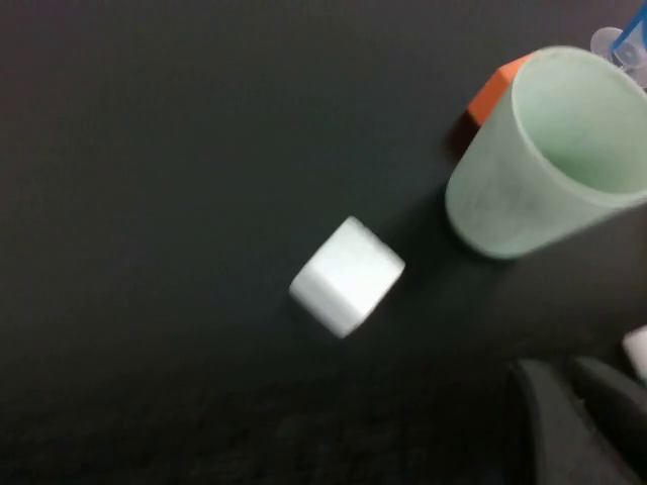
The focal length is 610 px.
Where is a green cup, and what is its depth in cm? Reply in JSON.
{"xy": [536, 172], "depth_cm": 26.1}
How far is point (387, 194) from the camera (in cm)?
34.3
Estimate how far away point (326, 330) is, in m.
0.298
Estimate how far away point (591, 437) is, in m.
0.085
